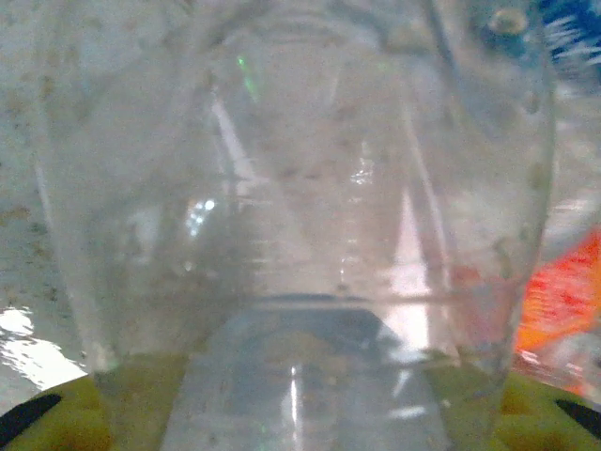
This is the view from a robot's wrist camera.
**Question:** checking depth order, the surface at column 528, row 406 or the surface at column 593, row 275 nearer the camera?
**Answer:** surface at column 528, row 406

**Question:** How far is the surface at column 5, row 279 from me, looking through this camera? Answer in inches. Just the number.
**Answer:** 3.4

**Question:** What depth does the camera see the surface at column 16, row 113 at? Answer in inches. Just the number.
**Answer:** 3.2

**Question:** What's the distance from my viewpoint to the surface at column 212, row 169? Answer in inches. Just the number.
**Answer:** 4.1

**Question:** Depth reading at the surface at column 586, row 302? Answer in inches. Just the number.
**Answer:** 4.3

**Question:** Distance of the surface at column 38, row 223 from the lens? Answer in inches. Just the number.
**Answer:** 3.5

